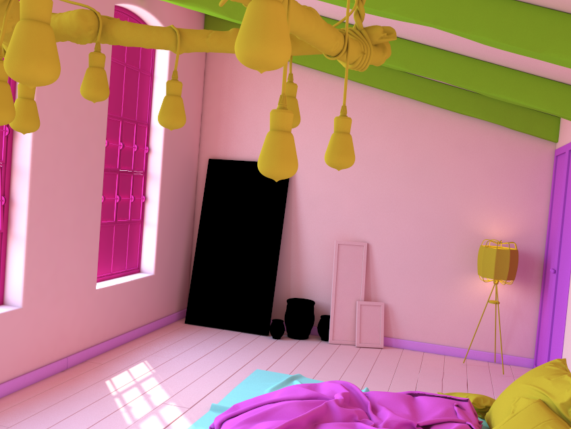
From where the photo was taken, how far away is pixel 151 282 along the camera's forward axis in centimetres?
724

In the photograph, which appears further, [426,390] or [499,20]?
[426,390]

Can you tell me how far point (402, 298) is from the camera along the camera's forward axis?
7.52 metres

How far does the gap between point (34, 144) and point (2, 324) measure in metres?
1.51

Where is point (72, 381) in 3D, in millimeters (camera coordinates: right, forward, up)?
(-1931, 5404, -1512)

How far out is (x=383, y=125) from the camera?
7.52 meters

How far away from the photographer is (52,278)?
17.8 feet

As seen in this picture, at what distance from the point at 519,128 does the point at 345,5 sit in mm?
3787

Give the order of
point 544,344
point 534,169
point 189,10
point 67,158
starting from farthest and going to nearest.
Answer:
1. point 189,10
2. point 534,169
3. point 544,344
4. point 67,158

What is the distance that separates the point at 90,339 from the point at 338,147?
492 cm

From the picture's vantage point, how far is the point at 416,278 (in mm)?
7460

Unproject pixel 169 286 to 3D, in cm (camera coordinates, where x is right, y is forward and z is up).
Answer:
(-150, 771, -92)

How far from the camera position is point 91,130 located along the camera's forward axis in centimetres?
578

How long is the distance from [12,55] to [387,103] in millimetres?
6741

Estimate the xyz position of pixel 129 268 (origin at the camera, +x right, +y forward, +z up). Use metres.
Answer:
(-1.87, 7.15, -0.65)

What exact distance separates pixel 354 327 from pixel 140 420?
3466mm

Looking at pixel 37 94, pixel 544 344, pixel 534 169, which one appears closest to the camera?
pixel 37 94

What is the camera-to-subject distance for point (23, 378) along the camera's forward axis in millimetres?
5128

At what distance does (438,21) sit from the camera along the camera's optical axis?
12.3 ft

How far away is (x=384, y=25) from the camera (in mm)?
5348

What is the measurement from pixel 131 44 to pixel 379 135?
5660mm

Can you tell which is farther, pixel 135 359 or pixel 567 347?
pixel 135 359
